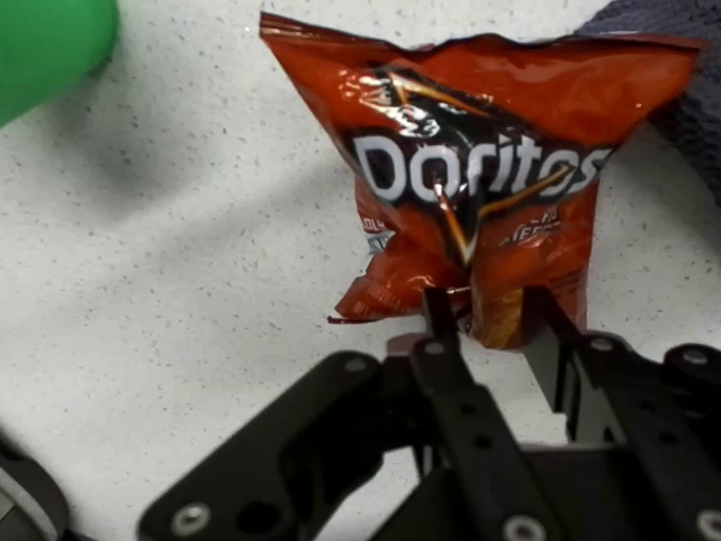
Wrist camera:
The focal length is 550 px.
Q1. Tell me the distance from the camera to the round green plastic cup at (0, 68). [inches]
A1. 6.3 inches.

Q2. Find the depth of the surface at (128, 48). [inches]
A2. 9.0 inches.

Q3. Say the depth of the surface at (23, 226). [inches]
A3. 11.5 inches.

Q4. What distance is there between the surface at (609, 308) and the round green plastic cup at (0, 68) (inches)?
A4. 9.8 inches.

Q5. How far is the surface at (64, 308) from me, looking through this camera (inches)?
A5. 12.5 inches.

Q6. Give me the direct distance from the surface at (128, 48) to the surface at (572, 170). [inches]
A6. 7.2 inches.

